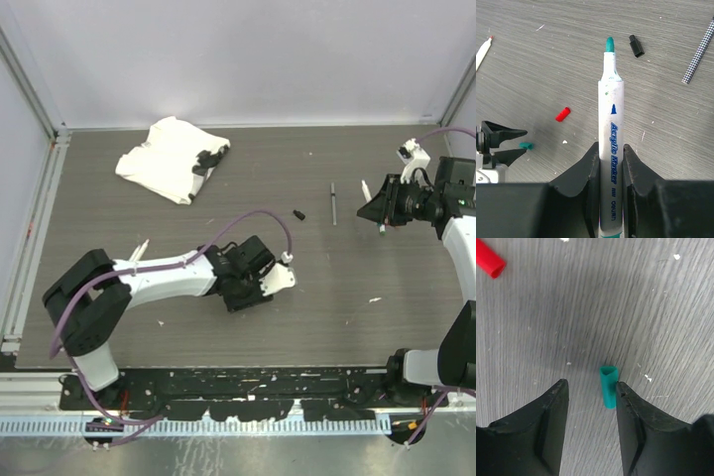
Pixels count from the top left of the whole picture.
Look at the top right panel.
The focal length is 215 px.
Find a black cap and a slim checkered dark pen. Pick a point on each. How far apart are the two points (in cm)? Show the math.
Black cap: pixel (635, 45), depth ≈ 31.6 cm
Slim checkered dark pen: pixel (705, 44), depth ≈ 27.3 cm
Offset in the image plane ≈ 8.7 cm
Depth offset = 31.6 − 27.3 = 4.3 cm
Distance = √(offset in the image plane² + depth offset²) = √(8.7² + 4.3²) = 9.7 cm
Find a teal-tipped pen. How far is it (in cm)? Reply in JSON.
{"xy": [611, 99], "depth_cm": 10.2}
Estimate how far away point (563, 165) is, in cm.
39.3
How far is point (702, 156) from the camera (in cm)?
27.6
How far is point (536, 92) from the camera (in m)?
0.433
